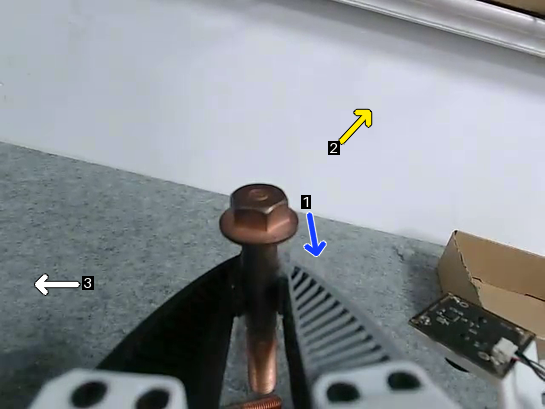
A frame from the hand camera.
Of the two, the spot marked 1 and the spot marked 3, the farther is the spot marked 1.
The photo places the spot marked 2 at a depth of 43.3 centimetres.
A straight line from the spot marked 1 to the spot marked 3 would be 25.4 centimetres long.
